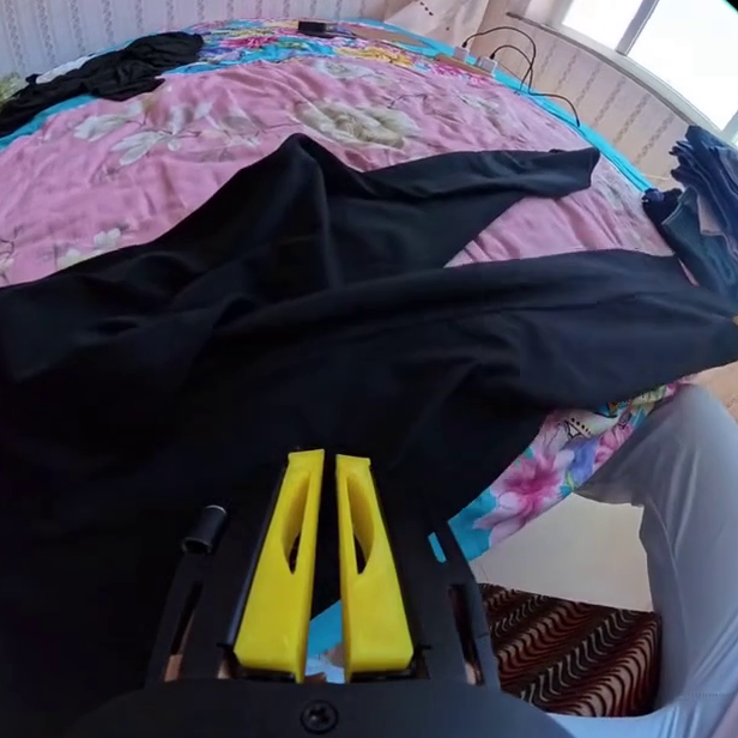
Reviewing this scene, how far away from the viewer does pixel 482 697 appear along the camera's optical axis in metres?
0.038

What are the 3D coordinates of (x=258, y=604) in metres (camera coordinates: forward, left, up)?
(0.057, 0.023, -0.049)

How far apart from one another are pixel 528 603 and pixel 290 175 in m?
0.702

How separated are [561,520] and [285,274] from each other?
1.165m

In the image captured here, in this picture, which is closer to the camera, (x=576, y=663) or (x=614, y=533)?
(x=576, y=663)

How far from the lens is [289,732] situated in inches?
1.18

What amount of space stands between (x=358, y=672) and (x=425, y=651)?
14mm

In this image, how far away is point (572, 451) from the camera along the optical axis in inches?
12.18

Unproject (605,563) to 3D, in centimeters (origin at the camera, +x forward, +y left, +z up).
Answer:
(90.0, -86.9, -62.1)

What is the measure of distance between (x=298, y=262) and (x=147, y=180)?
25.3cm

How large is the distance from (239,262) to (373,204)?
6.42 inches

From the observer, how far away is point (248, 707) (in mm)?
33

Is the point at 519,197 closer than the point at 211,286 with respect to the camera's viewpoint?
No

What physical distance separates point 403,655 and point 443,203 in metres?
0.394

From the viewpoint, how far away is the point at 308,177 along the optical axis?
0.248m

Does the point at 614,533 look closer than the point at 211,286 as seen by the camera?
No

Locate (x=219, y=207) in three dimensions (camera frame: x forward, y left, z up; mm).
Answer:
(234, 108, 128)

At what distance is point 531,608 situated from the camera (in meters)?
0.460

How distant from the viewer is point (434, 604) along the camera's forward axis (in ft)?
0.203

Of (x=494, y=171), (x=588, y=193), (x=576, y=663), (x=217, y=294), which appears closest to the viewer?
(x=217, y=294)

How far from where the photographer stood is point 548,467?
0.919 feet

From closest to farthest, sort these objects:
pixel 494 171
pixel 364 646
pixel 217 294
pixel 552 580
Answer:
pixel 364 646 < pixel 217 294 < pixel 494 171 < pixel 552 580

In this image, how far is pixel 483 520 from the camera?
0.256 meters
